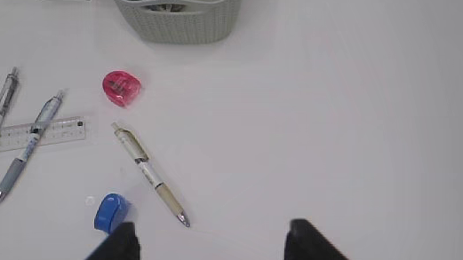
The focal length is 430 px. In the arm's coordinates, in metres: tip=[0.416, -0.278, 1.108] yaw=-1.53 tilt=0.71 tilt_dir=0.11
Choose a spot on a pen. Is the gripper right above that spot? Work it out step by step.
Pen: at (124, 136)
Where the gripper would land: (224, 259)
Offset right in the image ≈ -0.110 m
Offset up in the image ≈ 0.136 m
Image right, in the arm's axes = (cos(yaw), sin(yaw)) = (cos(-1.53), sin(-1.53)) = (0.041, -0.999)
Image up, in the arm's axes = (-sin(yaw), cos(yaw)) = (0.999, 0.041)
Move = offset right · image right + offset up · image up = -0.110 · (0.041, -0.999) + 0.136 · (0.999, 0.041) = (0.131, 0.115) m
Target = tip + move = (0.416, -0.278) + (0.131, 0.115) = (0.547, -0.163) m
Length of the move = √(0.131² + 0.115²) = 0.174 m
Lined up (within 0.02 m)? 0.174 ≥ 0.02, so no
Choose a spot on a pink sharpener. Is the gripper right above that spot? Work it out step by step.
Pink sharpener: at (120, 85)
Where the gripper would land: (224, 259)
Offset right in the image ≈ -0.117 m
Offset up in the image ≈ 0.198 m
Image right, in the arm's axes = (cos(yaw), sin(yaw)) = (cos(-1.53), sin(-1.53)) = (0.041, -0.999)
Image up, in the arm's axes = (-sin(yaw), cos(yaw)) = (0.999, 0.041)
Move = offset right · image right + offset up · image up = -0.117 · (0.041, -0.999) + 0.198 · (0.999, 0.041) = (0.193, 0.125) m
Target = tip + move = (0.416, -0.278) + (0.193, 0.125) = (0.609, -0.153) m
Length of the move = √(0.193² + 0.125²) = 0.230 m
Lined up (within 0.02 m)? 0.230 ≥ 0.02, so no
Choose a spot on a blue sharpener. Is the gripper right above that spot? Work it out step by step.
Blue sharpener: at (115, 207)
Where the gripper would land: (224, 259)
Offset right in the image ≈ -0.108 m
Offset up in the image ≈ 0.051 m
Image right, in the arm's axes = (cos(yaw), sin(yaw)) = (cos(-1.53), sin(-1.53)) = (0.041, -0.999)
Image up, in the arm's axes = (-sin(yaw), cos(yaw)) = (0.999, 0.041)
Move = offset right · image right + offset up · image up = -0.108 · (0.041, -0.999) + 0.051 · (0.999, 0.041) = (0.047, 0.110) m
Target = tip + move = (0.416, -0.278) + (0.047, 0.110) = (0.463, -0.168) m
Length of the move = √(0.047² + 0.110²) = 0.120 m
Lined up (within 0.02 m)? 0.120 ≥ 0.02, so no
